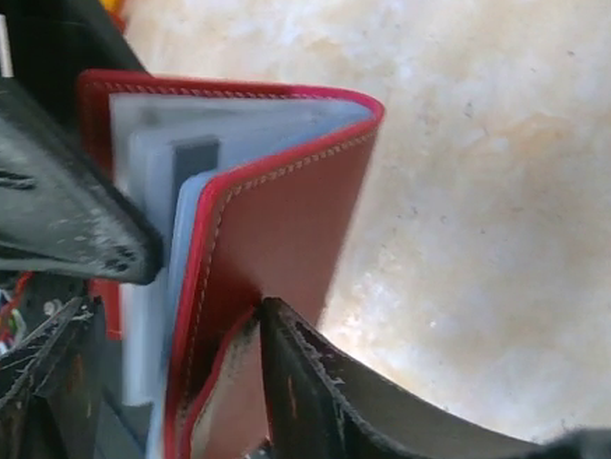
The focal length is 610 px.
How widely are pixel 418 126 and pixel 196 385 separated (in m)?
0.177

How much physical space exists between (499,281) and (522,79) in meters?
0.080

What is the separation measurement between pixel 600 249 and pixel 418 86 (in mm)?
101

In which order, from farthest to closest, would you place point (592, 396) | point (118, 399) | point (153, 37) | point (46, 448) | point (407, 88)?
point (153, 37)
point (118, 399)
point (407, 88)
point (592, 396)
point (46, 448)

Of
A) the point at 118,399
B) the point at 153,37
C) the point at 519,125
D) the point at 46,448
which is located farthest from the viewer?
the point at 153,37

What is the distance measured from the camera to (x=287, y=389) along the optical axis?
0.378 feet

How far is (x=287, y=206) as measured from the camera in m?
0.143

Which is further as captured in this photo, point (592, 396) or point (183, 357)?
point (592, 396)

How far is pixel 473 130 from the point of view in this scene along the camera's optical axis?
0.864 ft

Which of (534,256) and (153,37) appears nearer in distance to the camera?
(534,256)

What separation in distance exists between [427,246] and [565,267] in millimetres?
53

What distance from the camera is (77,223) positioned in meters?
0.131

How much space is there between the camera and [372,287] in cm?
28.0

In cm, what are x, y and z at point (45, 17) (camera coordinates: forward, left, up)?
(16.8, 7.7, 6.3)

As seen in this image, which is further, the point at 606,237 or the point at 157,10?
the point at 157,10

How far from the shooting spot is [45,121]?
0.130 m

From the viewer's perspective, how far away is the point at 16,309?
0.438 metres

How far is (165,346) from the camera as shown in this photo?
5.30 inches

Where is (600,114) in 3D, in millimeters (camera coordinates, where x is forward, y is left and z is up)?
(238, -104, 41)

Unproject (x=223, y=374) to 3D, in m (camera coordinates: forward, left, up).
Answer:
(0.147, 0.020, -0.035)

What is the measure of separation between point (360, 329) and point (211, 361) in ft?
0.482

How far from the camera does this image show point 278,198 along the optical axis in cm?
13.7
